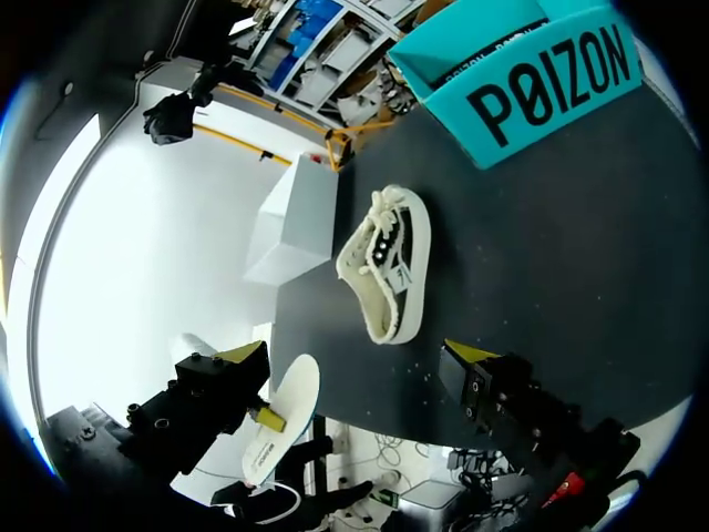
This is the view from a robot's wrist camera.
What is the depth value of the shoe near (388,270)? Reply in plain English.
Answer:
The shoe near (388,270) has a depth from the camera of 31.5 cm.
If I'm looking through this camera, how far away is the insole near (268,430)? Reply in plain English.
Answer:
The distance between the lens and the insole near (268,430) is 26.3 cm.
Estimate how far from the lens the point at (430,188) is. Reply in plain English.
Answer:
Measured from the camera, the point at (430,188) is 38.2 cm away.
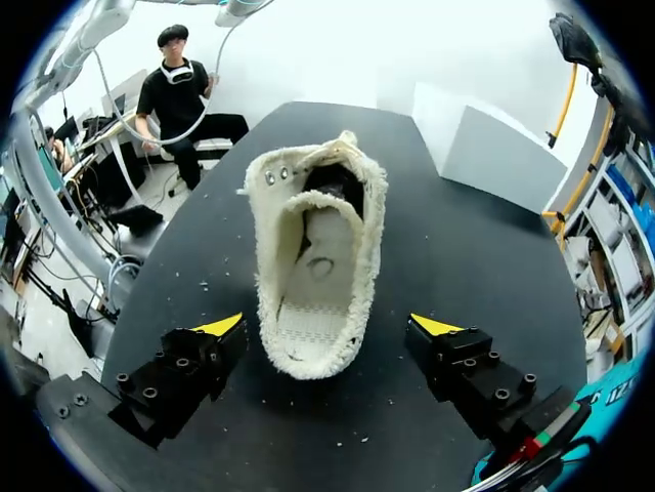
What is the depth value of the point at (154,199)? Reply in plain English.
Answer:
The point at (154,199) has a depth from the camera of 134.3 cm.
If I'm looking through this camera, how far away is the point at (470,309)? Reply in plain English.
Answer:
The distance between the lens and the point at (470,309) is 18.0 cm.
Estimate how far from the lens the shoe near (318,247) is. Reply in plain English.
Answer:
Measured from the camera, the shoe near (318,247) is 20.2 cm away.
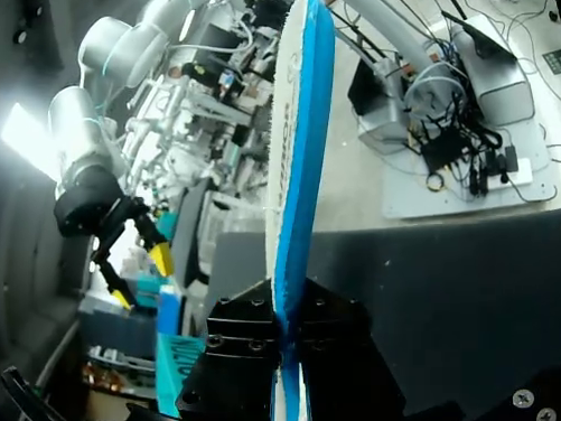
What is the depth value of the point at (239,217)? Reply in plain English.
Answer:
The point at (239,217) has a depth from the camera of 155.8 cm.
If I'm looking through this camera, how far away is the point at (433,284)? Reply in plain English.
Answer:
The distance between the lens and the point at (433,284) is 18.9 cm.
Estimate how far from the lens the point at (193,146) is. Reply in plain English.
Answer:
Measured from the camera, the point at (193,146) is 360.4 cm away.
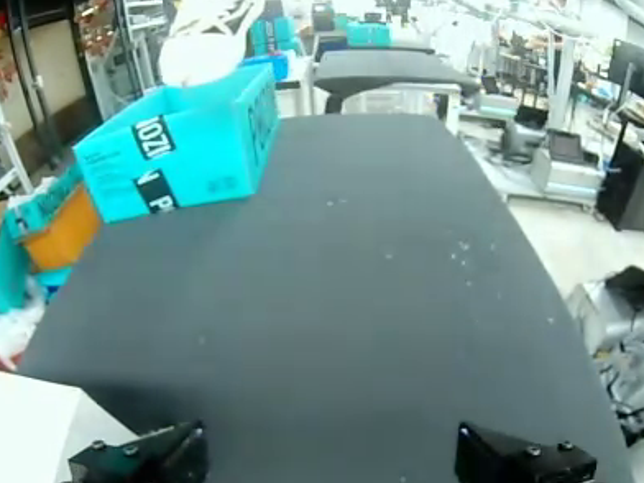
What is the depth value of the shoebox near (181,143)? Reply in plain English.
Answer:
The shoebox near (181,143) has a depth from the camera of 46.8 cm.
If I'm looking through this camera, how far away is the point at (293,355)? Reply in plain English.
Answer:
The distance between the lens and the point at (293,355) is 30.0 cm.
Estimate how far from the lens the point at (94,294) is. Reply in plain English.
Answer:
Measured from the camera, the point at (94,294) is 39.6 cm away.
